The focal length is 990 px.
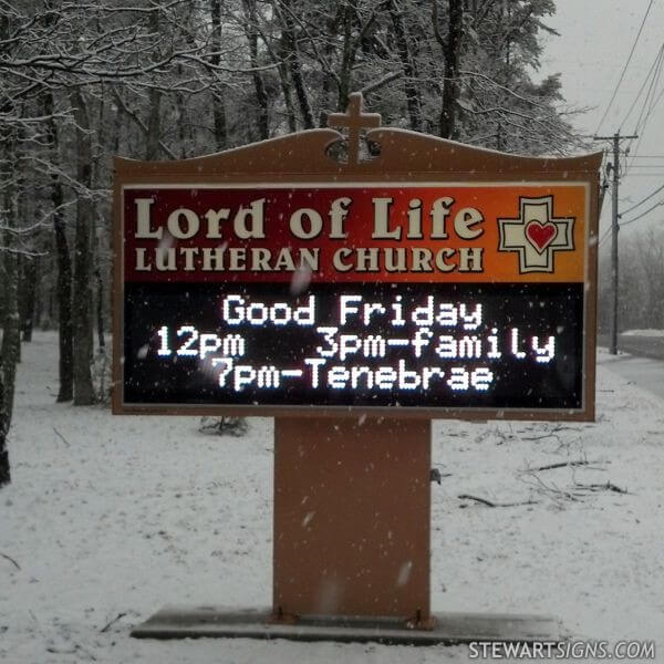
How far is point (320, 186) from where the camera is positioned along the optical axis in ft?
18.5

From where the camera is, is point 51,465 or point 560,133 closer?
point 51,465

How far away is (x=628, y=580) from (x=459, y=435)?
8935 mm

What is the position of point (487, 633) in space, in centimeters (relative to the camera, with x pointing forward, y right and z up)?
(577, 91, -176)

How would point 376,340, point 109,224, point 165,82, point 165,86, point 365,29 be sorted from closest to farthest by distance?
point 376,340 < point 165,86 < point 165,82 < point 365,29 < point 109,224

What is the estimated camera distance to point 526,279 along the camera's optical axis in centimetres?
552

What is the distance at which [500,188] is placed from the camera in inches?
219

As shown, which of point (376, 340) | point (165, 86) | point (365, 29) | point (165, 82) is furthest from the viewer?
point (365, 29)

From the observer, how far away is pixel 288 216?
5.64 m

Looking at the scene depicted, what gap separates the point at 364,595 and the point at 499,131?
12255mm

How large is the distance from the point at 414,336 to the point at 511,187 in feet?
3.32

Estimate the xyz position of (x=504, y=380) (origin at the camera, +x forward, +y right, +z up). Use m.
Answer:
(5.50, 0.96, -0.27)

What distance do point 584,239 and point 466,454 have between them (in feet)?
27.7

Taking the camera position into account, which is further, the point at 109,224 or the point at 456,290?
the point at 109,224

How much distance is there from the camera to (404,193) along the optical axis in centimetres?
559

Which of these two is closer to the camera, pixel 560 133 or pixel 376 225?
pixel 376 225

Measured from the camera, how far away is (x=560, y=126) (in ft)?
55.5

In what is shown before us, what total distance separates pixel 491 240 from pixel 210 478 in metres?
6.72

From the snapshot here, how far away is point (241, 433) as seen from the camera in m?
15.7

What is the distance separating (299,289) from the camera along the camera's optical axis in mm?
5582

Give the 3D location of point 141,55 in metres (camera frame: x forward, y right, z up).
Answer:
(9.58, -1.85, 2.68)

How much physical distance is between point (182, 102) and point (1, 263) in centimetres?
620

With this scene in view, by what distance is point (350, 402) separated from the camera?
5543mm
